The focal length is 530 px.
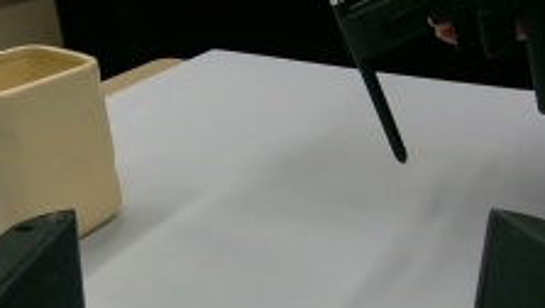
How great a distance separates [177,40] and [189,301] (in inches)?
52.14

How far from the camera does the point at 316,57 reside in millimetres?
1341

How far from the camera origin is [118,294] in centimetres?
29.1

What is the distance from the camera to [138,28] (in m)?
1.493

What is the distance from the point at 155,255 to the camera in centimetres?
32.5

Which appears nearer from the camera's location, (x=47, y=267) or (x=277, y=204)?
(x=47, y=267)

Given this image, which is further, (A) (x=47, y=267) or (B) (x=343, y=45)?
(B) (x=343, y=45)

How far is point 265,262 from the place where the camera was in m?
0.319

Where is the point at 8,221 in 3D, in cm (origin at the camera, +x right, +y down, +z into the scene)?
(-15.8, 4.0, 30.5)

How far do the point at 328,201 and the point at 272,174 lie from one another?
5.8 centimetres

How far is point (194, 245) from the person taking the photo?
0.335m

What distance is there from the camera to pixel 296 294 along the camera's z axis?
0.959 feet

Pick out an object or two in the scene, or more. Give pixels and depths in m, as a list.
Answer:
- pen [382, 113]: 0.305 m
- cup [25, 135]: 0.284 m

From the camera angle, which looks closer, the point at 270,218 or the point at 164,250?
the point at 164,250

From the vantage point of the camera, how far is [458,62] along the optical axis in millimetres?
1193

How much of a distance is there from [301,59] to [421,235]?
1.061 m

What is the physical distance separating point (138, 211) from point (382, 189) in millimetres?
179

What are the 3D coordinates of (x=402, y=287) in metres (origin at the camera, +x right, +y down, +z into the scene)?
(0.073, 0.075, 0.299)
